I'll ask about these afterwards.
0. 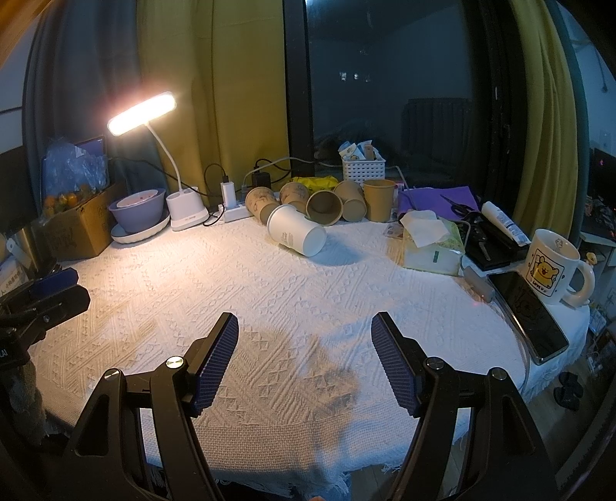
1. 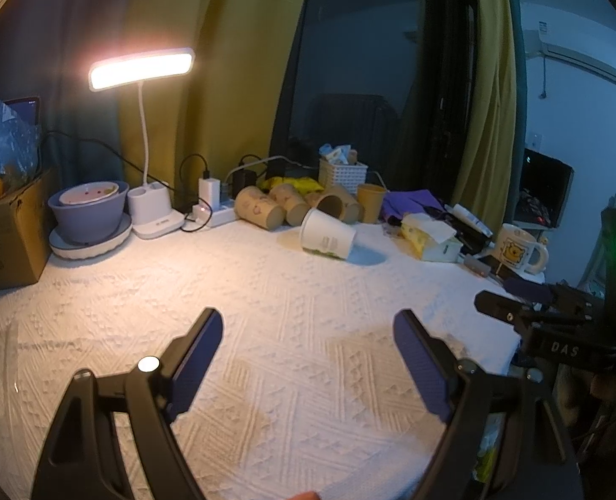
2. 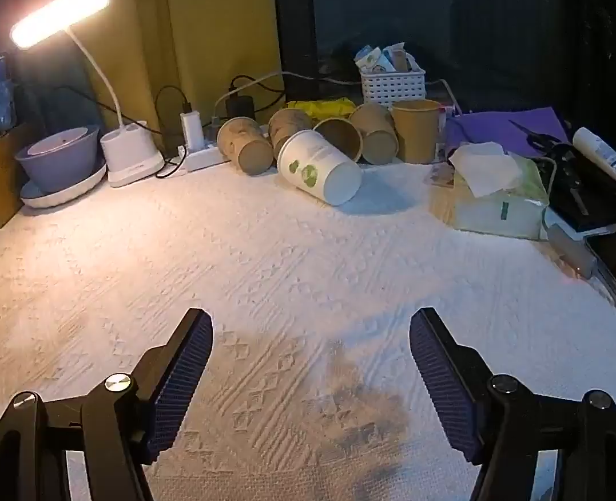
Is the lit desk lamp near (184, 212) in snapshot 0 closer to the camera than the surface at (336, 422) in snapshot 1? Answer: No.
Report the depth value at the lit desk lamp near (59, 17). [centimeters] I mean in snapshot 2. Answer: 29.8 centimeters.
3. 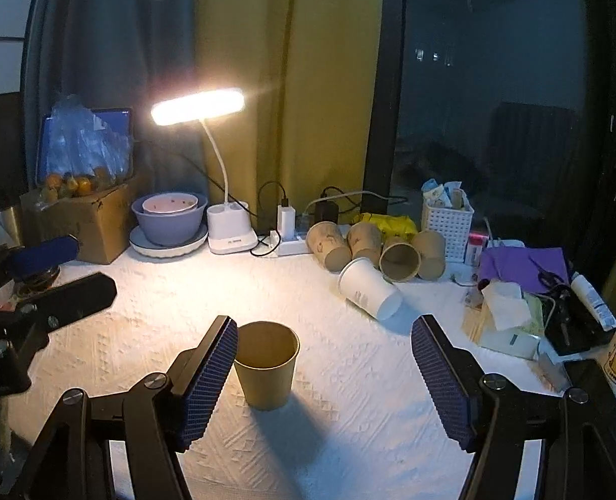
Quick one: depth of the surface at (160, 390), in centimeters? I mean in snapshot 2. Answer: 7.4 centimeters.
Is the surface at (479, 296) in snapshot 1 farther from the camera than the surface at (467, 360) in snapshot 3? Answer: Yes.
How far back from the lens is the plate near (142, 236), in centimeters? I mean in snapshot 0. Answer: 46.4 centimeters.
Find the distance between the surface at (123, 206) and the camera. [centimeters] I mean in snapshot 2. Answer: 44.3 centimeters.
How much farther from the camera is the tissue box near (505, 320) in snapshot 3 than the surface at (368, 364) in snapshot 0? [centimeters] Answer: 13.4 centimeters.
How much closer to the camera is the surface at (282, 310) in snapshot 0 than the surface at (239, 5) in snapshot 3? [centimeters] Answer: 15.3 centimeters.
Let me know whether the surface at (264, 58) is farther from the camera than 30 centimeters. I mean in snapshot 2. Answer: Yes.
